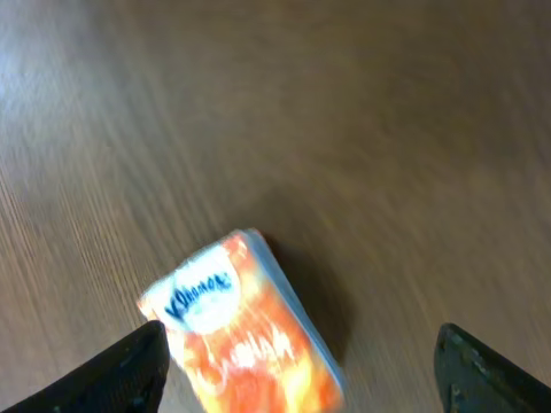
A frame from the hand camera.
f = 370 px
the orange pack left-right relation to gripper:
Left.
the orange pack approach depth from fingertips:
3 cm.
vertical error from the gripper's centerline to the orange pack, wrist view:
4 cm down.
